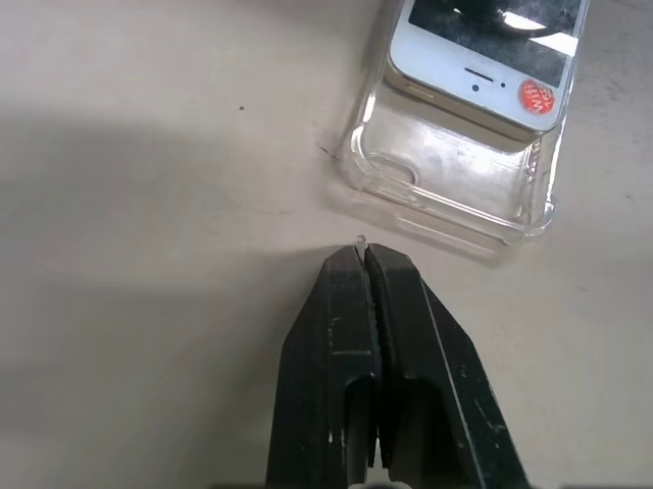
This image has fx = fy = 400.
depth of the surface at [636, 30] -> Roughly 14.4 centimetres from the viewpoint.
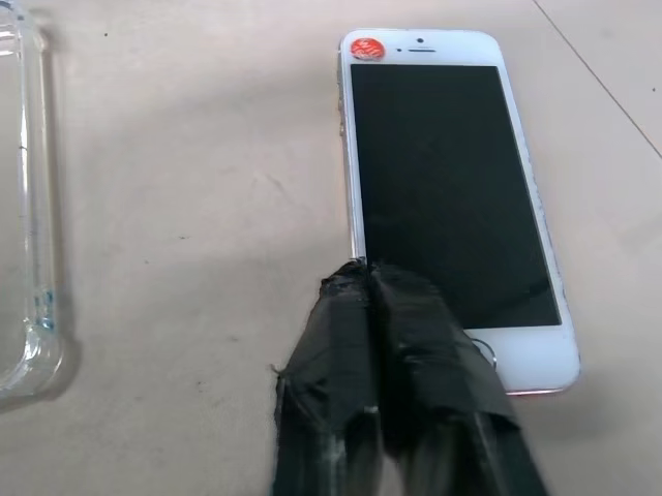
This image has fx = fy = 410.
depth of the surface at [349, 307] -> Roughly 7.4 centimetres from the viewpoint.
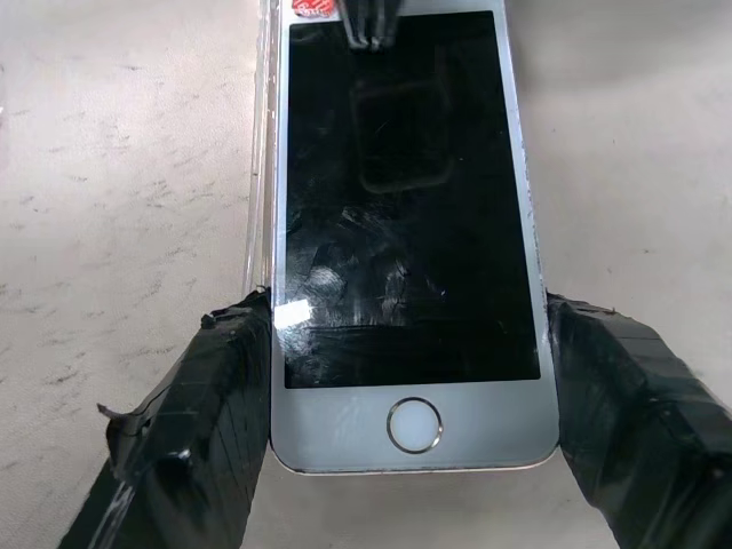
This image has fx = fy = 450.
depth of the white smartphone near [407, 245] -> Roughly 9.4 centimetres from the viewpoint.
